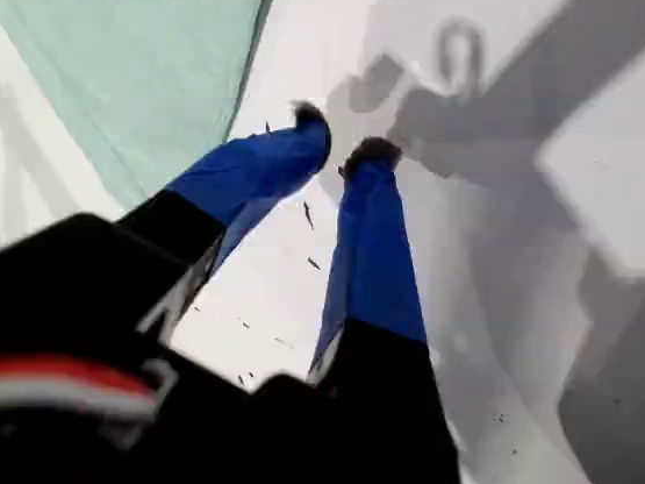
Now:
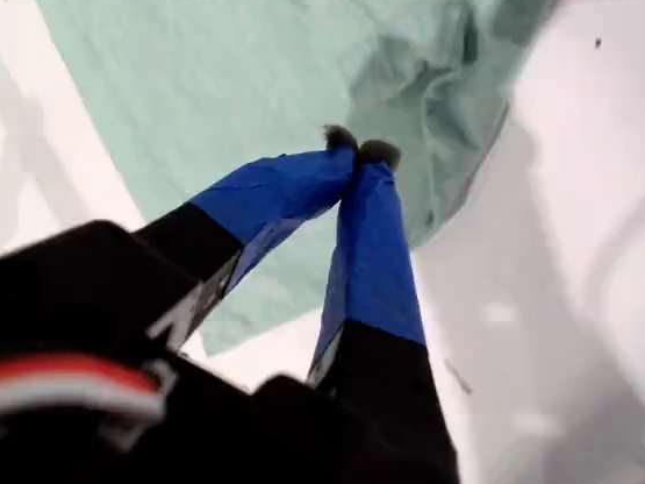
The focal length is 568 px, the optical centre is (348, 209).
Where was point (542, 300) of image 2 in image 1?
[374, 69]
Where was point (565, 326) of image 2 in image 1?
[408, 89]
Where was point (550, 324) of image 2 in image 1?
[393, 96]
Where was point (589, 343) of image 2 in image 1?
[440, 96]
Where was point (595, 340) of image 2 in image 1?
[443, 87]
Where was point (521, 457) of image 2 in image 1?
[440, 308]
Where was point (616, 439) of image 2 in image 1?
[522, 221]
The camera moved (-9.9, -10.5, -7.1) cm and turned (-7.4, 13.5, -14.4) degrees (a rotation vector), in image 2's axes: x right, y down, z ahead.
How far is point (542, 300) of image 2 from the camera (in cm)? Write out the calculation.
In image 1: (374, 69)
Lens distortion: small
Corrected for the turn = (374, 69) rotated by (7.4, -13.5, 14.4) degrees = (284, -19)
Shift in y = -19 − 300 = -319 px
Pixels from centre = -19 − 209 = -228 px
Depth = (focal length × move down − pixels from centre × move ahead) ÷ shift = (568 × (-10.5) − (-228) × (-7.1)) ÷ (-319) = (-5964 − 1618.8) ÷ (-319) = -7582.8 ÷ (-319) = 23.8 cm
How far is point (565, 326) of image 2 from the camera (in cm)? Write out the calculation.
In image 1: (408, 89)
Lens distortion: small
Corrected for the turn = (408, 89) rotated by (7.4, -13.5, 14.4) degrees = (313, 13)
Shift in y = 13 − 326 = -313 px
Pixels from centre = 13 − 209 = -196 px
Depth = (focal length × move down − pixels from centre × move ahead) ÷ shift = (568 × (-10.5) − (-196) × (-7.1)) ÷ (-313) = (-5964 − 1391.6) ÷ (-313) = -7355.6 ÷ (-313) = 23.5 cm
